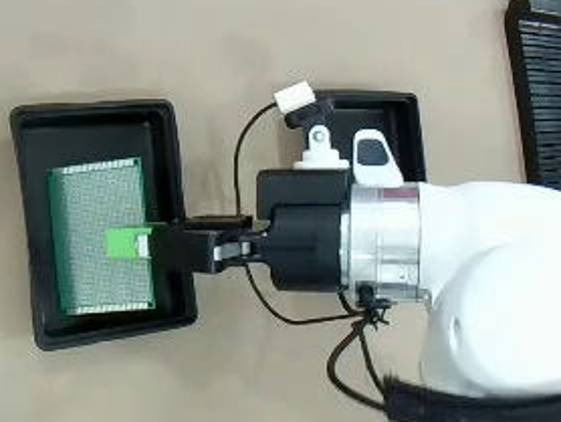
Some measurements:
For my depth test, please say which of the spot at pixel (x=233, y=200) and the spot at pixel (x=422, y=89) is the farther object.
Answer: the spot at pixel (x=422, y=89)
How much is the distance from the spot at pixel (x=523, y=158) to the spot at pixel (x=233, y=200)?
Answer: roughly 16.2 inches
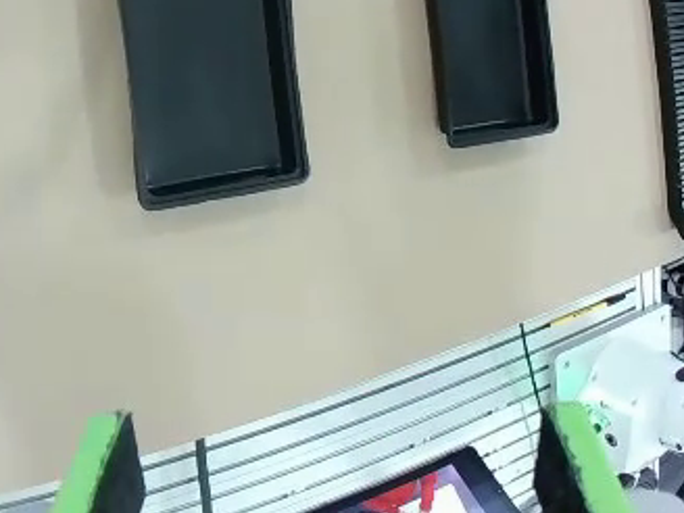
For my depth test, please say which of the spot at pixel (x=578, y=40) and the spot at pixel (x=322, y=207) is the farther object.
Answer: the spot at pixel (x=578, y=40)
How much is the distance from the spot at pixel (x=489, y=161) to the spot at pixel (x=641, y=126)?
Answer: roughly 9.3 inches
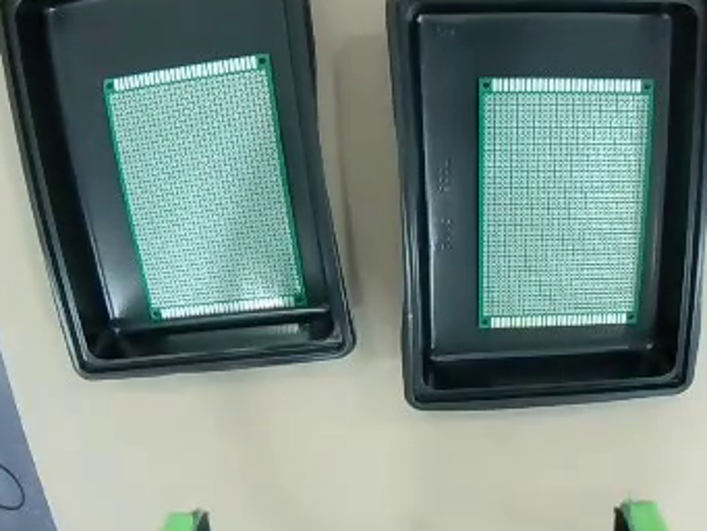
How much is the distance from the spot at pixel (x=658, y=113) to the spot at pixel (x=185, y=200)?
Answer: roughly 8.7 inches
